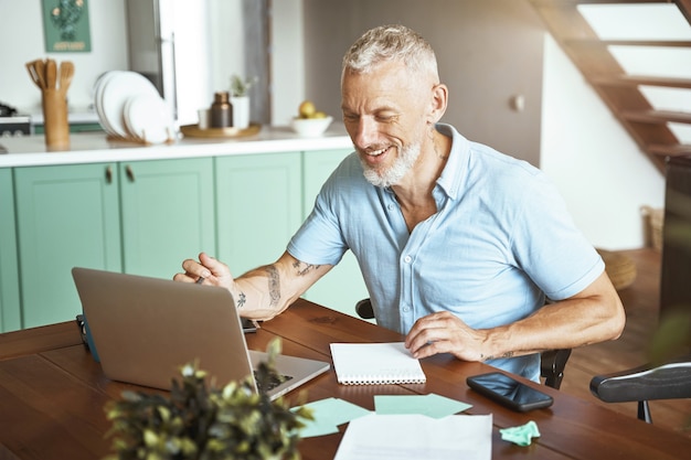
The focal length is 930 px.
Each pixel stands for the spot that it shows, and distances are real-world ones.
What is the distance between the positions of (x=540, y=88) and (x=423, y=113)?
378cm

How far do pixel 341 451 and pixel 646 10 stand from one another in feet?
16.2

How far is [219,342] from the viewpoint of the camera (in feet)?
5.06

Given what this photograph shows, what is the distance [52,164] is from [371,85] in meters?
1.95

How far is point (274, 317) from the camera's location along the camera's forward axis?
86.2 inches

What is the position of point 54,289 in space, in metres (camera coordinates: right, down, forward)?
(-1.14, 0.23, 3.65)

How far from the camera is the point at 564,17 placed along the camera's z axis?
5.39 metres

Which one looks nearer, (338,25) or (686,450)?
(686,450)

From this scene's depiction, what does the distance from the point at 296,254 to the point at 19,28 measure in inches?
180

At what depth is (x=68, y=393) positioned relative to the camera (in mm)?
1713

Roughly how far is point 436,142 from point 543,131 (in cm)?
374

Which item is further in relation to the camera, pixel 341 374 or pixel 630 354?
pixel 630 354

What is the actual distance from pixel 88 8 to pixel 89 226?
10.5 ft

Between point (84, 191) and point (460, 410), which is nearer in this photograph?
point (460, 410)

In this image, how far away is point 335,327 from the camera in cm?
208

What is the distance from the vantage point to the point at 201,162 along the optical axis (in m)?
3.86

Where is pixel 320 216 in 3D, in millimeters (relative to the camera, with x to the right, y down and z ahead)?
(-62, -33, 2330)

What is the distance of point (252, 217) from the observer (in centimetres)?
401

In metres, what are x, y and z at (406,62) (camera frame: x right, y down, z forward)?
(0.13, -0.37, 2.04)

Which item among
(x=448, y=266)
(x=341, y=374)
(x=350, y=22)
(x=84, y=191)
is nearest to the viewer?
(x=341, y=374)

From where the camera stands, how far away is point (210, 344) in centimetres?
155

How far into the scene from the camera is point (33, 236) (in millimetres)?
3574

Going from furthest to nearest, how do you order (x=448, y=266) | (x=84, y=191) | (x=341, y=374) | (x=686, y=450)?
(x=84, y=191) → (x=448, y=266) → (x=341, y=374) → (x=686, y=450)
